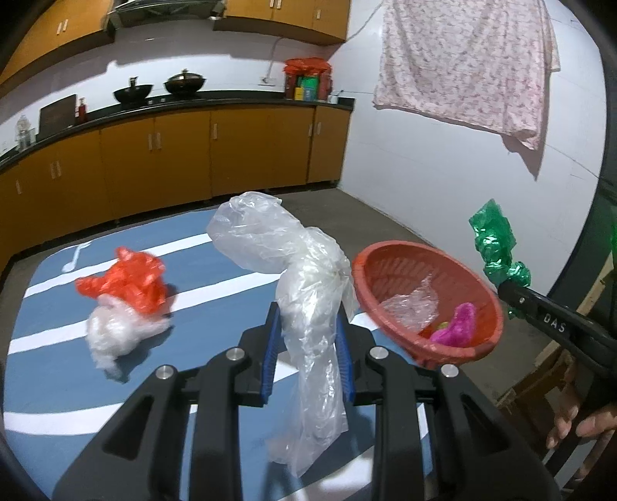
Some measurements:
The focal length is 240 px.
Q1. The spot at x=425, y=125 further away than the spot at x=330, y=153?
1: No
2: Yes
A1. 1

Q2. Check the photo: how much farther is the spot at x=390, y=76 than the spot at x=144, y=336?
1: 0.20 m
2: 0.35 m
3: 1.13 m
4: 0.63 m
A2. 3

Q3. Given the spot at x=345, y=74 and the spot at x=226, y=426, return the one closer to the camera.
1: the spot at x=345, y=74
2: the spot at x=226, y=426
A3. 2

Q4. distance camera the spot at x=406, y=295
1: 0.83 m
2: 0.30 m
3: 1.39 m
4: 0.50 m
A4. 4

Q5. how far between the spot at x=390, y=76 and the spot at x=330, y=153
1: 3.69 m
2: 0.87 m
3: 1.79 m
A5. 2

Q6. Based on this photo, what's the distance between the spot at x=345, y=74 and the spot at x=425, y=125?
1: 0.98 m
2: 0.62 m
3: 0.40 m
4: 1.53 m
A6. 1

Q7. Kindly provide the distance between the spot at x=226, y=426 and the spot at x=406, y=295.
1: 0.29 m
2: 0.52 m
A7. 2

